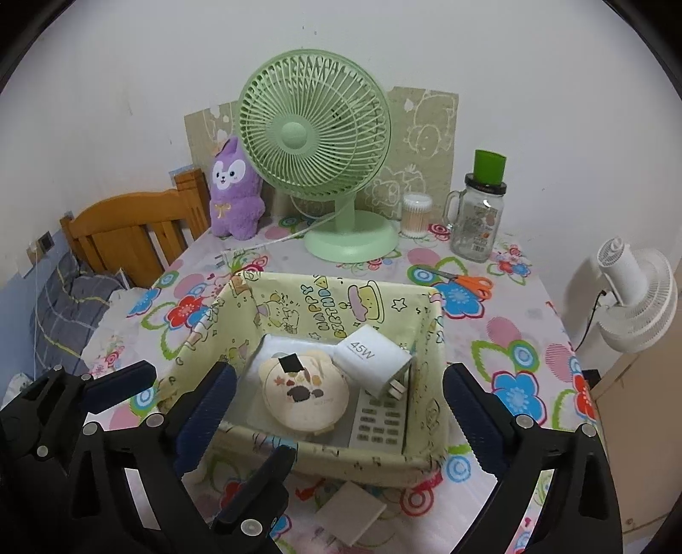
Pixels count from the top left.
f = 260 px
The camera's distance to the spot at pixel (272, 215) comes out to 22.9 inches.
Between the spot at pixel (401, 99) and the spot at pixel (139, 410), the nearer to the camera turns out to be the spot at pixel (139, 410).
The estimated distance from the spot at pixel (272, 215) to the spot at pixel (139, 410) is 19.2 inches.
